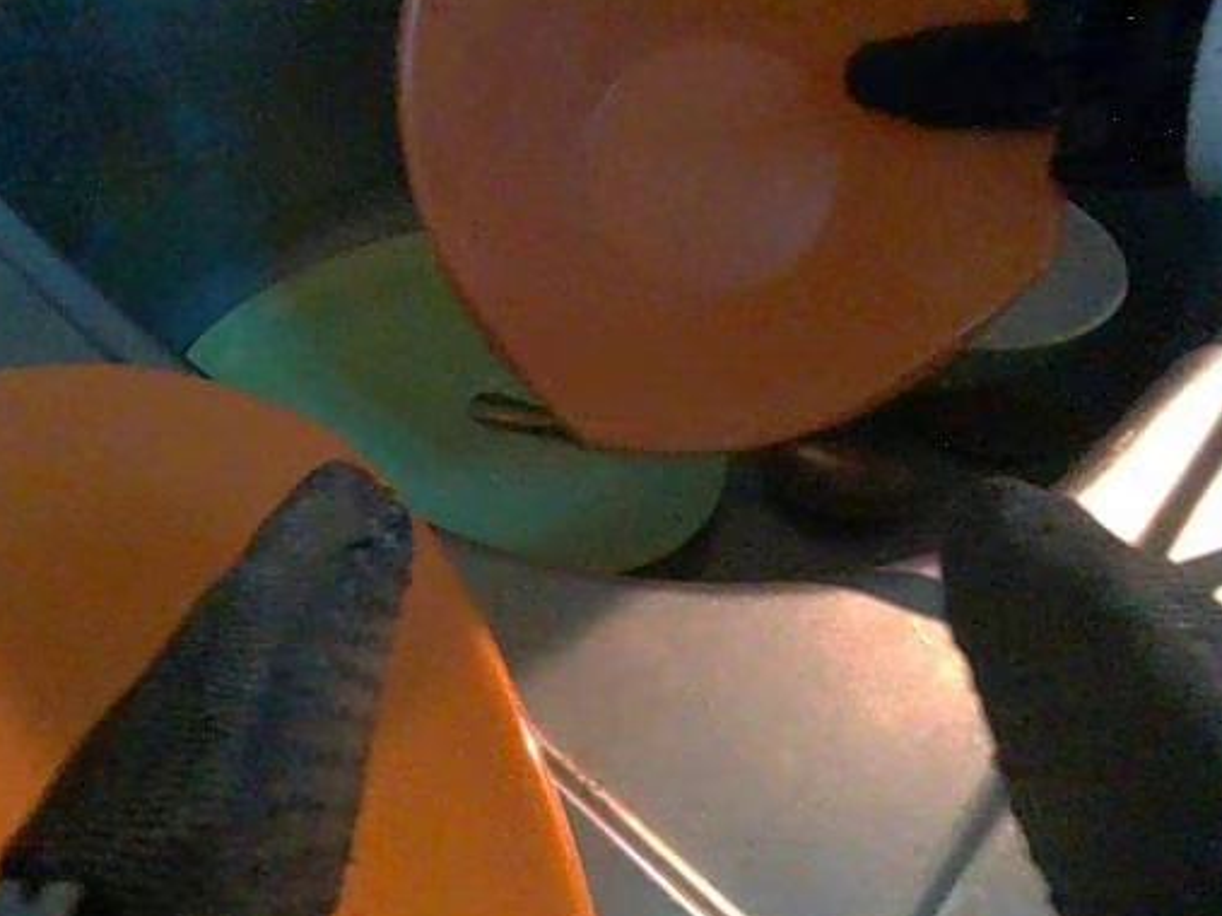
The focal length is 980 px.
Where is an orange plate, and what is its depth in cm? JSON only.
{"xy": [714, 256], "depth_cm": 32.9}
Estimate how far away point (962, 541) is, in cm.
9.6
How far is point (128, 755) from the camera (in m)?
0.064
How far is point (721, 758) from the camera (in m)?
0.150
